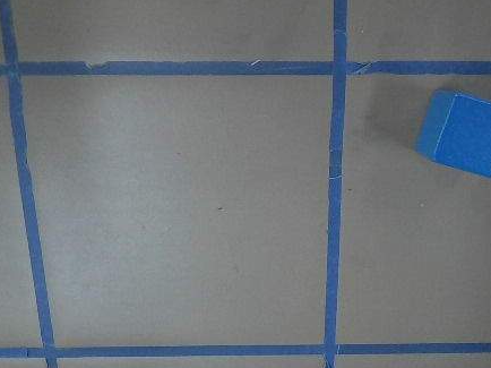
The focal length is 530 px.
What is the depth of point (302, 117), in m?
0.407
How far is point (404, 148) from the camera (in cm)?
41.6
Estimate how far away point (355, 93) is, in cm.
40.3
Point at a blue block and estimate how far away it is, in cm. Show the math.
Pixel: (466, 134)
Endpoints: (455, 166), (478, 99)
Size in pixels = sqrt((478 - 455)^2 + (166 - 99)^2) = 71 px
Physical size: about 4.8 cm
Depth = focal length * physical size / size in pixels = 530 * 4.8 / 71 = 35.8 cm
